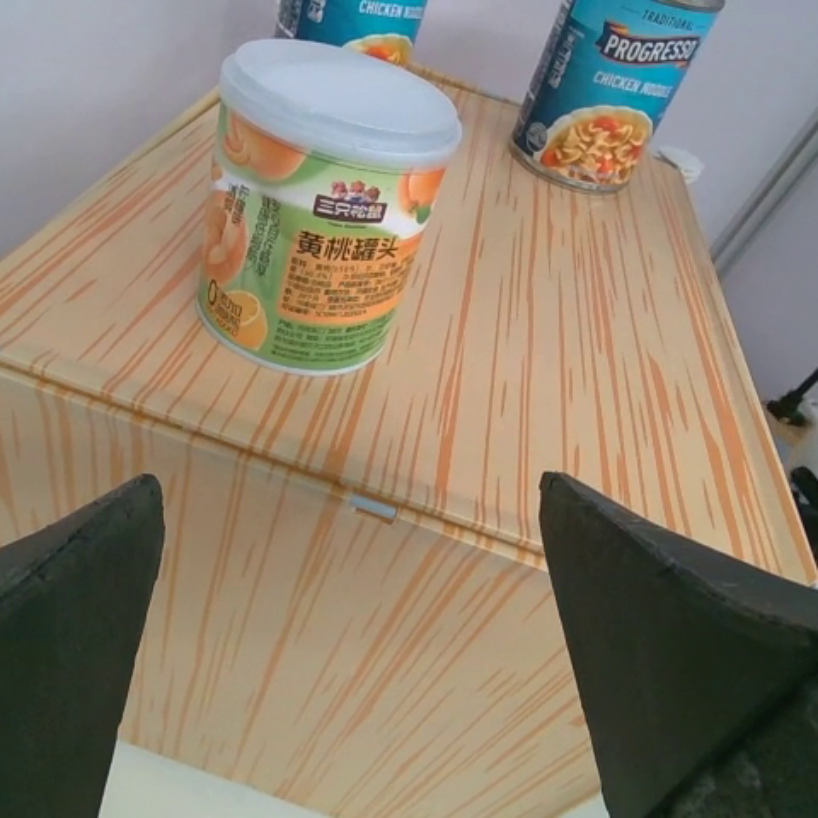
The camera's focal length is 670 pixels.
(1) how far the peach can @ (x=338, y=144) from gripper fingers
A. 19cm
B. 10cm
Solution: B. 10cm
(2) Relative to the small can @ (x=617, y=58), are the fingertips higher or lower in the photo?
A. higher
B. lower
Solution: B. lower
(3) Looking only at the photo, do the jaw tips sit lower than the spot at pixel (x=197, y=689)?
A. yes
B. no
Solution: B. no
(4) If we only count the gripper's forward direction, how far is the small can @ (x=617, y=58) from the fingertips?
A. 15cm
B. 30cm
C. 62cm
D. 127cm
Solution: B. 30cm
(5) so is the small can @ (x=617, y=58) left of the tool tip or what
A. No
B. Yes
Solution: A. No
